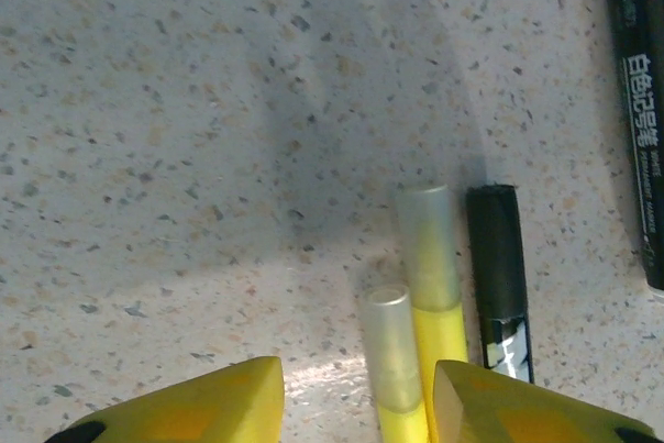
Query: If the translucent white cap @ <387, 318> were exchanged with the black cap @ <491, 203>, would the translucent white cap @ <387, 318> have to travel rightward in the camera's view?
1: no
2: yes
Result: 2: yes
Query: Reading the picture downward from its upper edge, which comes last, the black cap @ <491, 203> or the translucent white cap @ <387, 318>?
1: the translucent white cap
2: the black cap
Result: 1: the translucent white cap
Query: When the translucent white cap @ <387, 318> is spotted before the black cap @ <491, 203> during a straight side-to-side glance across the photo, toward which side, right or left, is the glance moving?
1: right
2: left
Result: 1: right
